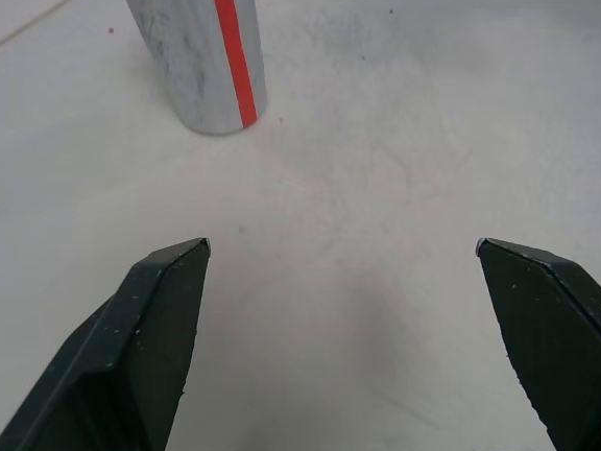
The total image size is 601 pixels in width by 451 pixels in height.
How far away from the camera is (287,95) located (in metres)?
0.23

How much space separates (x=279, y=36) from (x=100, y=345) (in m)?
0.24

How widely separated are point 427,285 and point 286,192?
0.256 ft

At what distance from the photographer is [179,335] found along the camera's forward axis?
0.08 m

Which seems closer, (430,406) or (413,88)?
(430,406)

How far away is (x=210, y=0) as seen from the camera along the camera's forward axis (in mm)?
157

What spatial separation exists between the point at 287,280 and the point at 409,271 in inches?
2.07

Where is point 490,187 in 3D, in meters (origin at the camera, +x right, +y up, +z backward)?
(0.091, 0.018, -0.195)

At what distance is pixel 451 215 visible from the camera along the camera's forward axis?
189mm

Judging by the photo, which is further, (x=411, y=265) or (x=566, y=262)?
(x=411, y=265)

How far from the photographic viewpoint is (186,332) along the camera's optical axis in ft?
0.28

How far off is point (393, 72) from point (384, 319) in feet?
0.48

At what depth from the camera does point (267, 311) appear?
0.558ft

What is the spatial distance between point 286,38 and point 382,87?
7.0 centimetres

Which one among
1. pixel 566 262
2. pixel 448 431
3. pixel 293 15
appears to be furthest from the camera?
pixel 293 15

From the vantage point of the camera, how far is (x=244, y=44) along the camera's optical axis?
0.18 m

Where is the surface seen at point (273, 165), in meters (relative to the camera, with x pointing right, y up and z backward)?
(-0.013, 0.030, -0.209)

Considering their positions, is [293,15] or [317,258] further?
[293,15]

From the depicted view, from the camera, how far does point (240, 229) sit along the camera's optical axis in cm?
19.2

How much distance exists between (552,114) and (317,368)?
17.9 cm

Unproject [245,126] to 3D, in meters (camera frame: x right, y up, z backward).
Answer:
(-0.029, 0.052, -0.219)

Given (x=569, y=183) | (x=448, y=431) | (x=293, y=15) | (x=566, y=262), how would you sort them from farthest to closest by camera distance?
(x=293, y=15) > (x=569, y=183) > (x=448, y=431) > (x=566, y=262)

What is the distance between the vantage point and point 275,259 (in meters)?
0.18
